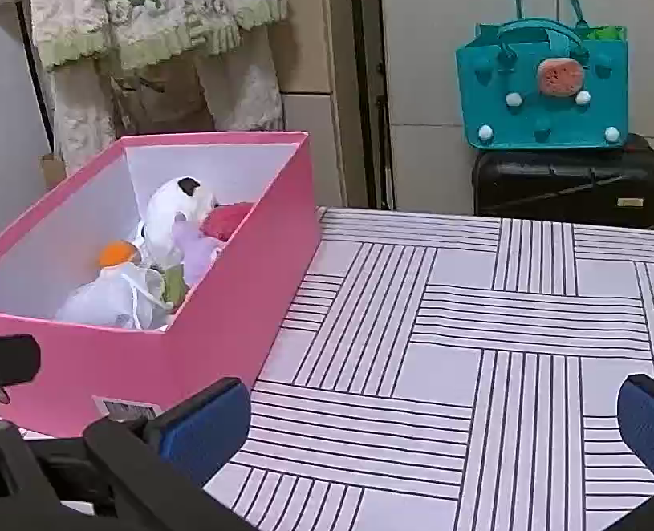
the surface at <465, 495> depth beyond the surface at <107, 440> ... 0.234 m.
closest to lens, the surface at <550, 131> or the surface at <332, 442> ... The surface at <332, 442>.
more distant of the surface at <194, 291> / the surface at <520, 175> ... The surface at <520, 175>.
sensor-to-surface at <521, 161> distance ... 1.004 m.
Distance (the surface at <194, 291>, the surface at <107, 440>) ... 0.247 m.
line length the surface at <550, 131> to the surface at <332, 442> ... 0.811 m.
